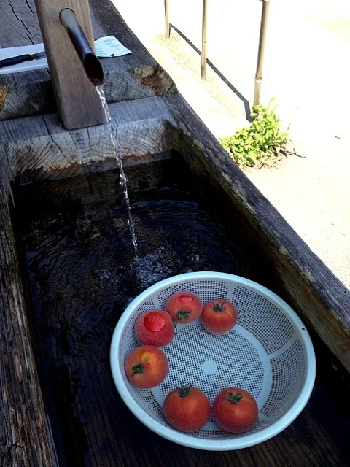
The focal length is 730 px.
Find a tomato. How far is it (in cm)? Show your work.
Position in the image: (235, 410)
Opposite edges: (216, 395), (254, 425)
Span in pixels = √((254 - 216)² + (425 - 395)²) = 48 px
Real span ≈ 8.2 cm
Depth = focal length · real span / span in pixels = 730 · 8.2 / 48 = 124.7 cm
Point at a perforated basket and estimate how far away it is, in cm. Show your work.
Position in the image: (223, 360)
Opposite edges: (111, 348), (315, 368)
Span in pixels = √((315 - 111)² + (368 - 348)²) = 205 px
Real span ≈ 39.6 cm
Depth = focal length · real span / span in pixels = 730 · 39.6 / 205 = 141.0 cm
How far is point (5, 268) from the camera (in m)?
1.335
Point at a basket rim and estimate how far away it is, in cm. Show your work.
Position in the image: (187, 436)
Opposite edges: (111, 346), (310, 394)
Span in pixels = √((310 - 111)² + (394 - 346)²) = 205 px
Real span ≈ 35.4 cm
Depth = focal length · real span / span in pixels = 730 · 35.4 / 205 = 126.1 cm
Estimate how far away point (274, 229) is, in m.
1.426
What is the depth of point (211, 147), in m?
1.691
